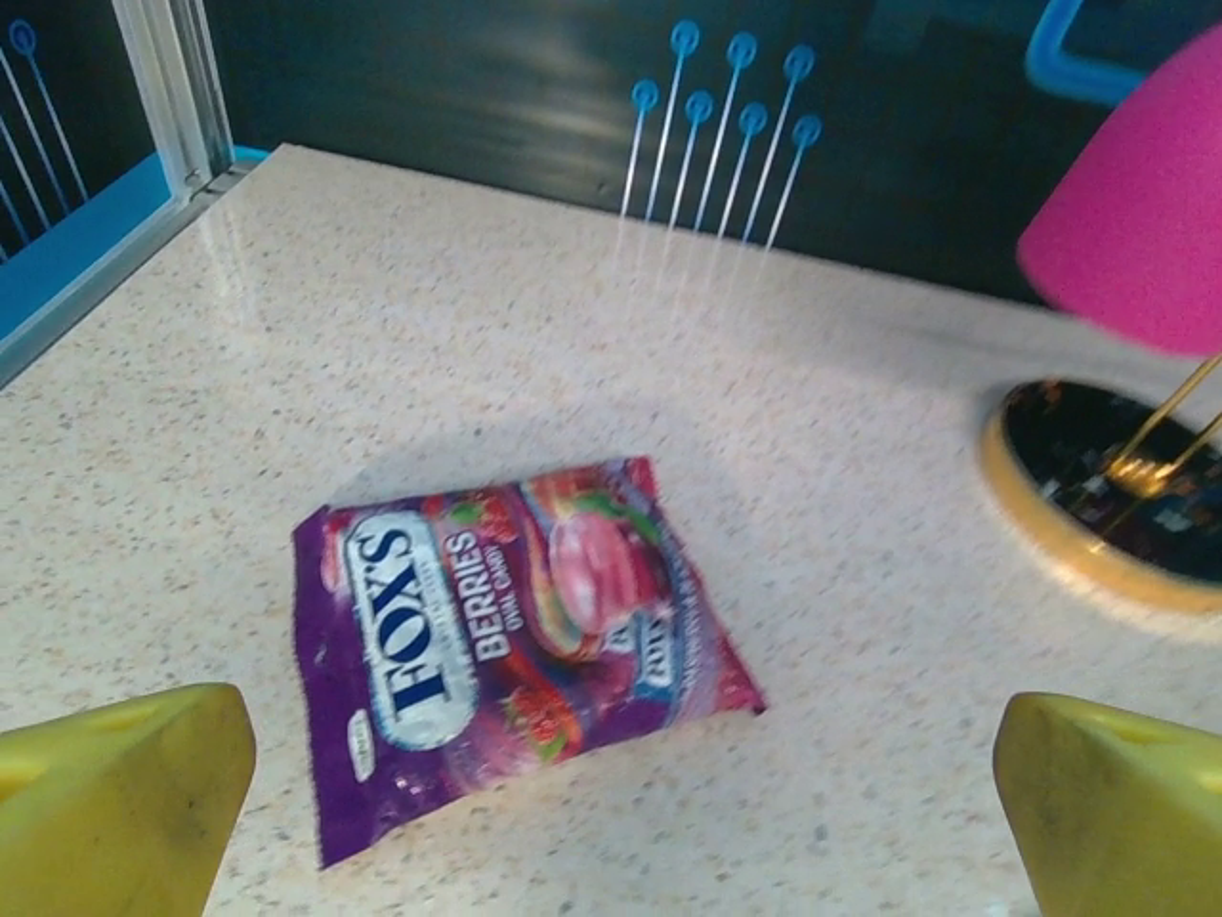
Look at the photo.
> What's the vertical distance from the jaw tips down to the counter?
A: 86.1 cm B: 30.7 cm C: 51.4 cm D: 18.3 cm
D
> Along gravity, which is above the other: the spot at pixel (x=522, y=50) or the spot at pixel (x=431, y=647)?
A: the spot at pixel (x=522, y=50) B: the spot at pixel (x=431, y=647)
A
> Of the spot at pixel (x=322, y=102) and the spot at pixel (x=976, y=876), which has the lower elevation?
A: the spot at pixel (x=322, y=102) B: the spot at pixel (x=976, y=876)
B
